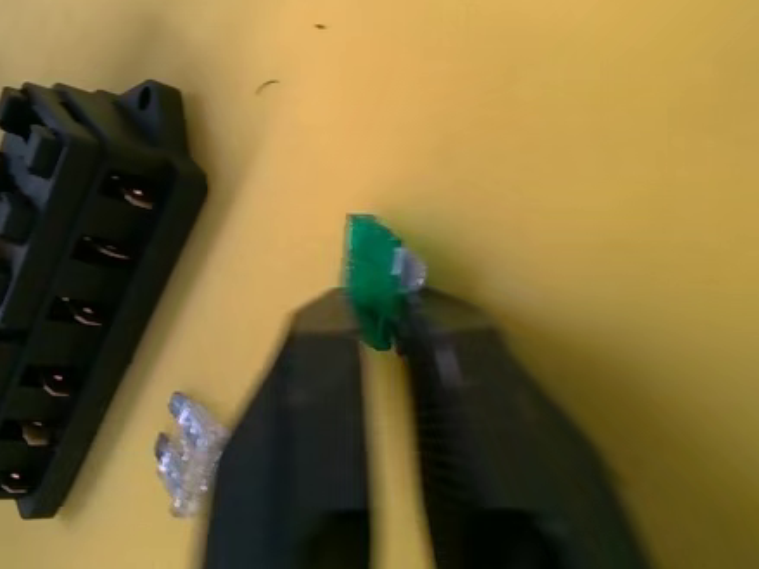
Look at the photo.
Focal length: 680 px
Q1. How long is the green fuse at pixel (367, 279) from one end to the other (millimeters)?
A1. around 18 mm

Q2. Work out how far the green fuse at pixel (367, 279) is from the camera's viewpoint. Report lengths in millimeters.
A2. around 97 mm

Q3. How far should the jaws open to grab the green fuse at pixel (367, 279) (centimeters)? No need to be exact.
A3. around 1 cm

